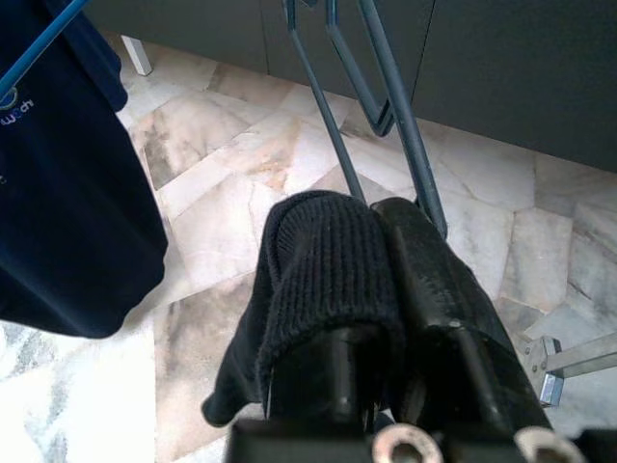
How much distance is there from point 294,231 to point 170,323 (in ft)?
2.757

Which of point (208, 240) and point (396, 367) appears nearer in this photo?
point (396, 367)

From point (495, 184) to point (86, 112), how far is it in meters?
0.910

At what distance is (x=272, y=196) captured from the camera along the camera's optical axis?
3.325 feet

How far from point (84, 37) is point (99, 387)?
64.5 cm

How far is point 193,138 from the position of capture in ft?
3.786

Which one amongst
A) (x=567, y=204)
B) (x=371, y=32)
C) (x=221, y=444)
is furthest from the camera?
(x=567, y=204)

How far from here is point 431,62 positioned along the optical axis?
73.6 cm

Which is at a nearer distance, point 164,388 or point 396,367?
point 396,367

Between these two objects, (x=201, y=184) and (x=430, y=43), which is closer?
(x=430, y=43)

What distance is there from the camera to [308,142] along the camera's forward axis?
1.115 m

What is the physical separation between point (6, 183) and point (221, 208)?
0.560 metres

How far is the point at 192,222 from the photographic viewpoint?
0.984 m

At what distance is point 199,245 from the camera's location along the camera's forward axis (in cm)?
94.3

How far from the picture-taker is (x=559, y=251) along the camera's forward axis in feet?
2.889

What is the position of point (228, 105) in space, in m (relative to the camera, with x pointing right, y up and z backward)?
(-0.251, 0.387, -1.229)

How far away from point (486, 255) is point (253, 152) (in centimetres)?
66.6

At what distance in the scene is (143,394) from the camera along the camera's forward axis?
0.761 m

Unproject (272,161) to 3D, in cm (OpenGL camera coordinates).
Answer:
(-9.9, 18.5, -108.3)

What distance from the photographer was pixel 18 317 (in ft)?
1.940

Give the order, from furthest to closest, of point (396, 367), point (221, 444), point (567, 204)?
1. point (567, 204)
2. point (221, 444)
3. point (396, 367)

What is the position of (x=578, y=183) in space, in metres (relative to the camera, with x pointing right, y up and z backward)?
(0.687, 0.112, -0.976)

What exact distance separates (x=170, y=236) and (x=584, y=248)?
0.978 metres
